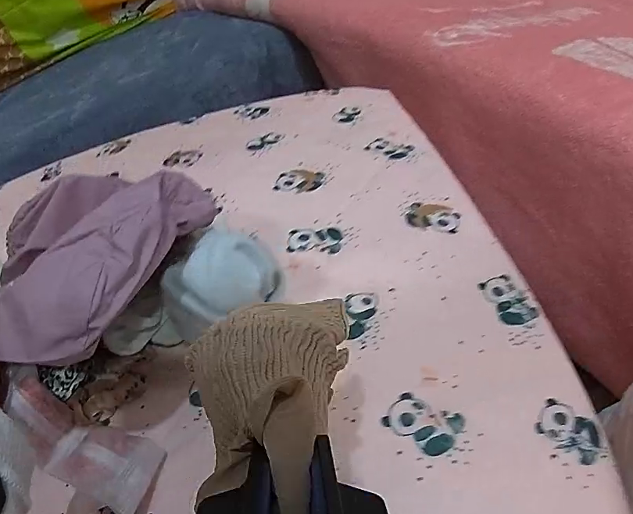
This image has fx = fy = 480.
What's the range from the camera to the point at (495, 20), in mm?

~459 mm

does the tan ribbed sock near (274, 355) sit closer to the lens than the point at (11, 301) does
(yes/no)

yes

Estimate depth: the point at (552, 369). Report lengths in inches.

~8.5 in

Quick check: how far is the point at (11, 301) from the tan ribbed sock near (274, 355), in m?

~0.136 m

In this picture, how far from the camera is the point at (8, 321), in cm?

~18.6 cm

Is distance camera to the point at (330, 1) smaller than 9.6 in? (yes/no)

no

